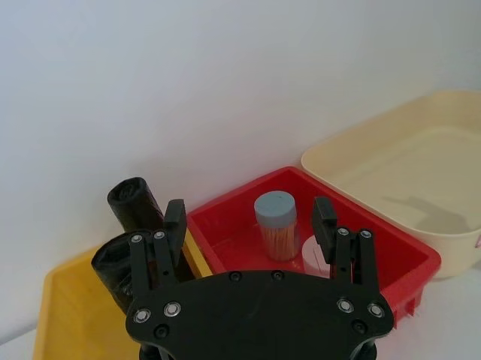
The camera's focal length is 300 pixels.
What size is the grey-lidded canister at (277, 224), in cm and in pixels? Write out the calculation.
Actual span ≈ 9.1 cm
Edges: (273, 191), (282, 260)
Span in the image = √((282 - 273)² + (260 - 191)²) = 70 px
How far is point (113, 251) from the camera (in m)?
0.222
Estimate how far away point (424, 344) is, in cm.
28.4
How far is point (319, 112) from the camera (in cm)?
46.6
